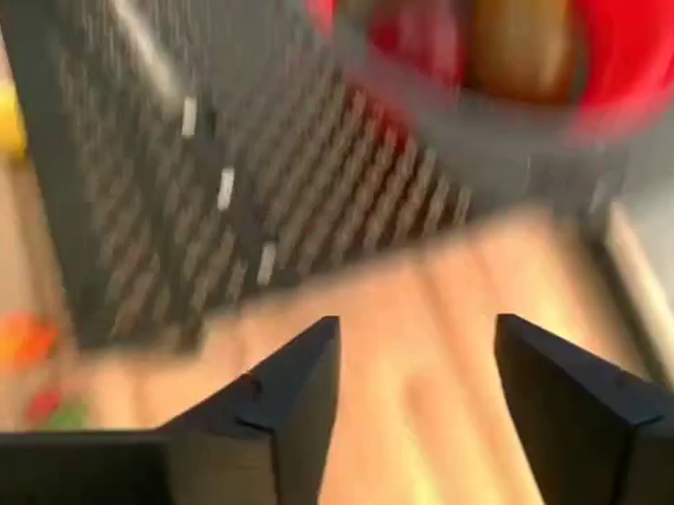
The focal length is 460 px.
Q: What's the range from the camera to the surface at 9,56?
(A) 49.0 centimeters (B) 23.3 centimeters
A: B
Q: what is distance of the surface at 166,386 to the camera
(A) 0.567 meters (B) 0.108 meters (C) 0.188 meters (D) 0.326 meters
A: D
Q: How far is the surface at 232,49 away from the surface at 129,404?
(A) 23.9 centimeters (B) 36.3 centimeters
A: A
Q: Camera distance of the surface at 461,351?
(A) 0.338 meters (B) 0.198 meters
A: A
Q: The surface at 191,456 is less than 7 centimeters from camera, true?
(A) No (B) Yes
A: B
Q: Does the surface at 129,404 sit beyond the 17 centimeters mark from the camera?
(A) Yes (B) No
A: A
